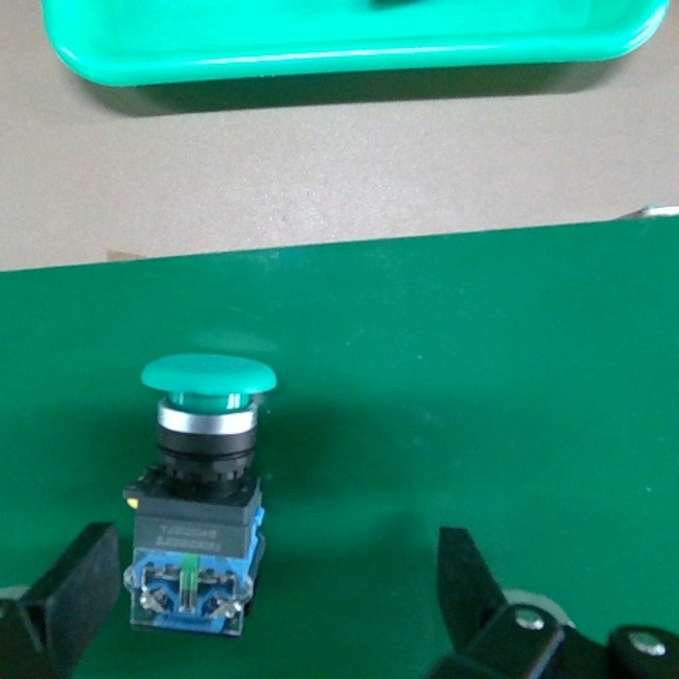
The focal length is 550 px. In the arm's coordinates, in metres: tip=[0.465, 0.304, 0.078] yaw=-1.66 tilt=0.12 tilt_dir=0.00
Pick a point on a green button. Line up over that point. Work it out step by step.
Green button: pixel (197, 532)
Going straight down, the gripper lands at: (286, 525)
Offset right in the image ≈ -0.021 m
Offset up in the image ≈ 0.009 m
Image right, in the arm's axes = (cos(yaw), sin(yaw)) = (cos(-1.66), sin(-1.66)) = (-0.089, -0.996)
Image up, in the arm's axes = (-sin(yaw), cos(yaw)) = (0.996, -0.089)
Move = offset right * image right + offset up * image up = -0.021 * (-0.089, -0.996) + 0.009 * (0.996, -0.089) = (0.011, 0.020) m
New position = tip + move = (0.465, 0.304) + (0.011, 0.020) = (0.476, 0.324) m
Length of the move = sqrt(0.011^2 + 0.020^2) = 0.023 m
Lined up before moving (within 0.02 m)? 0.023 >= 0.02, so no
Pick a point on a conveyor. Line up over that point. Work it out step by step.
Conveyor: pixel (543, 381)
Going straight down, the gripper lands at: (286, 525)
Offset right in the image ≈ 0.084 m
Offset up in the image ≈ 0.046 m
Image right, in the arm's axes = (cos(yaw), sin(yaw)) = (cos(-1.66), sin(-1.66)) = (-0.089, -0.996)
Image up, in the arm's axes = (-sin(yaw), cos(yaw)) = (0.996, -0.089)
Move = offset right * image right + offset up * image up = 0.084 * (-0.089, -0.996) + 0.046 * (0.996, -0.089) = (0.038, -0.088) m
New position = tip + move = (0.465, 0.304) + (0.038, -0.088) = (0.503, 0.216) m
Length of the move = sqrt(0.038^2 + (-0.088)^2) = 0.096 m
Lined up before moving (within 0.02 m)? 0.096 >= 0.02, so no
